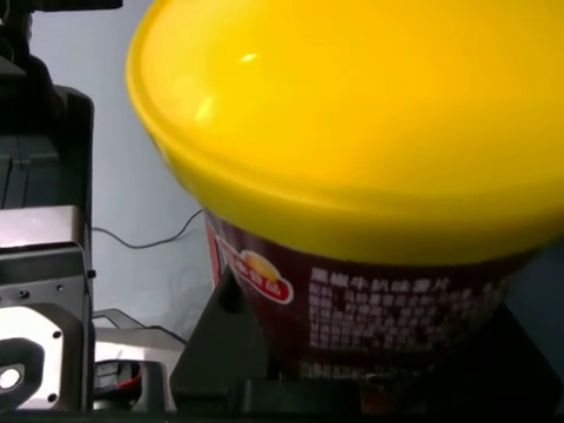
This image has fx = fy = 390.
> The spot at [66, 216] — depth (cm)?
Looks like 43.4 cm.
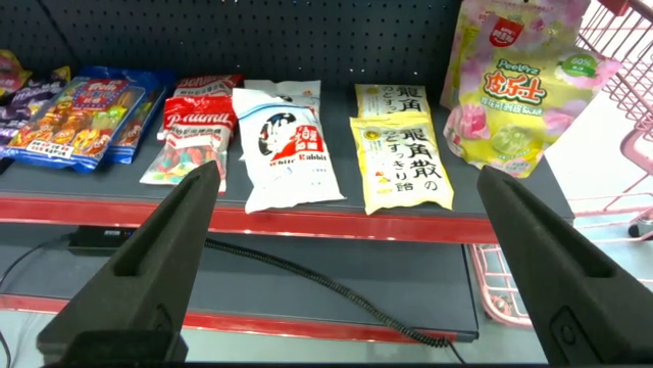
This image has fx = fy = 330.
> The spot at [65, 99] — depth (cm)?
Looks like 54.7 cm.
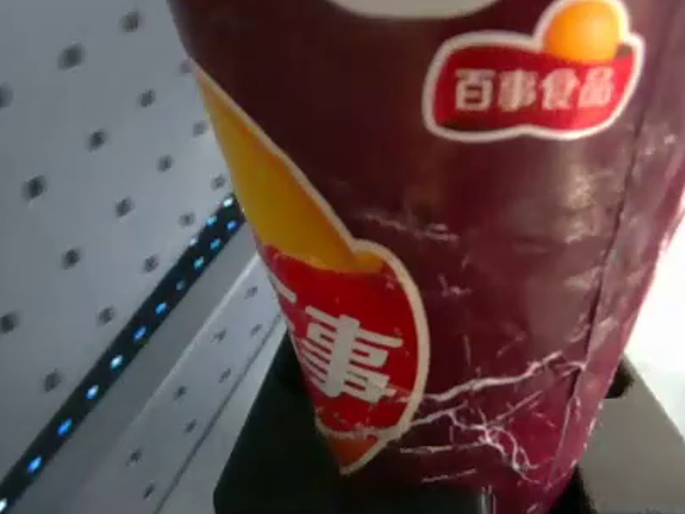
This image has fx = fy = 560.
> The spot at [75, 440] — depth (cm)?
Looks like 17.3 cm.
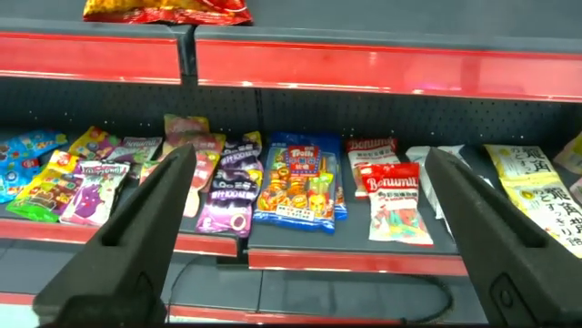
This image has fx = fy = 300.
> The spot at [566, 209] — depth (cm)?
Looks like 59.3 cm.
